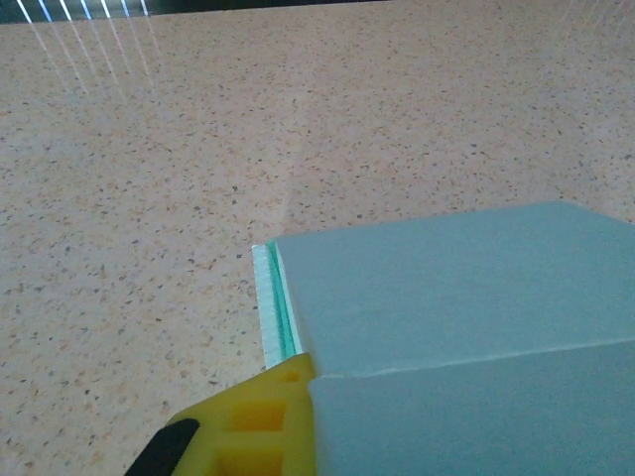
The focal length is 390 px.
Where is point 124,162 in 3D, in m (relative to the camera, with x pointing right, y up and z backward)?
(-0.129, 0.050, -0.257)

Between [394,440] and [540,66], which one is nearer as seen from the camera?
[394,440]

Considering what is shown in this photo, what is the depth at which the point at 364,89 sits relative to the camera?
31.7cm

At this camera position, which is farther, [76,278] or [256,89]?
[256,89]

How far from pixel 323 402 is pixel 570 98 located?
13.92 inches

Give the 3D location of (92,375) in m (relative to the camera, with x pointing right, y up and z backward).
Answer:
(-0.100, -0.062, -0.171)

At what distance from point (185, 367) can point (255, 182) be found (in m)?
0.120

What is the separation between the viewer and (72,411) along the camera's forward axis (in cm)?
16.1

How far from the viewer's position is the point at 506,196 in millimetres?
244

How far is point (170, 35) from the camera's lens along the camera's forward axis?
368 millimetres

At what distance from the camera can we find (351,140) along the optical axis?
0.275 metres

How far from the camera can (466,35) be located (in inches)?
15.05

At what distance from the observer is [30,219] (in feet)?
0.736

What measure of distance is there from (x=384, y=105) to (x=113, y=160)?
0.202 m

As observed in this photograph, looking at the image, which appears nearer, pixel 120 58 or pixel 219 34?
pixel 120 58

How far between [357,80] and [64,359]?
0.283 m

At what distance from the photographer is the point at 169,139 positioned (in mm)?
272
